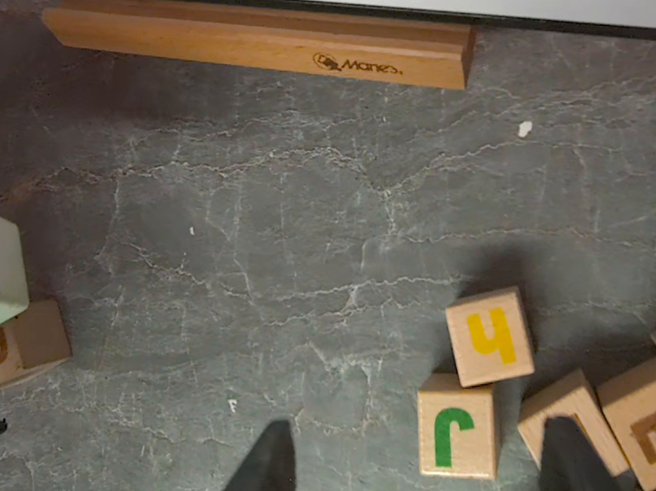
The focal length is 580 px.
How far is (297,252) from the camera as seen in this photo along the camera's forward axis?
29.1cm

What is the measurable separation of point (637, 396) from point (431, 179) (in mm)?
116

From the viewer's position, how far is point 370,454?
0.917 feet

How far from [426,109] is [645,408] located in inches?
5.68

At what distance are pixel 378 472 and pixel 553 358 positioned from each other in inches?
3.55

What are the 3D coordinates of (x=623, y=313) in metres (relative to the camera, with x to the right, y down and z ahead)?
(0.124, 0.026, 0.239)

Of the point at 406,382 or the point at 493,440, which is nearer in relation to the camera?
the point at 493,440

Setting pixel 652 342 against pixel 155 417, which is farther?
pixel 155 417

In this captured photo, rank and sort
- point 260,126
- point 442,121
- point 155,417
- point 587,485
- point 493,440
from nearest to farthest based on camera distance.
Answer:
point 587,485
point 493,440
point 442,121
point 260,126
point 155,417

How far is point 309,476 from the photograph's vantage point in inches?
11.41

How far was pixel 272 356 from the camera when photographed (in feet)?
0.970

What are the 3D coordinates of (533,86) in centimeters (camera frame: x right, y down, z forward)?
(9.3, -6.7, 24.8)

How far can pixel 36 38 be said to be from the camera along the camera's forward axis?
34.5cm

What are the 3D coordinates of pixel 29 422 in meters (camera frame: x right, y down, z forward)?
(-0.147, 0.078, 0.343)

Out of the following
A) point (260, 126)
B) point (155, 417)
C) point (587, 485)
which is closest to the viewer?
point (587, 485)

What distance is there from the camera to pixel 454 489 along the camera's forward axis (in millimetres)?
267

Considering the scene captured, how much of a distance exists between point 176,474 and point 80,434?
56 millimetres

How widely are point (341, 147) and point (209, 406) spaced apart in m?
0.130

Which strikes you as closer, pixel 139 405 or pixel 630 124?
pixel 630 124

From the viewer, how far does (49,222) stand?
0.340 meters

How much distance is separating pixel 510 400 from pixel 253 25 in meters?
0.182

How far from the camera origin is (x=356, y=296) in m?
0.280

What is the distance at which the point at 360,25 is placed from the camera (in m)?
0.221
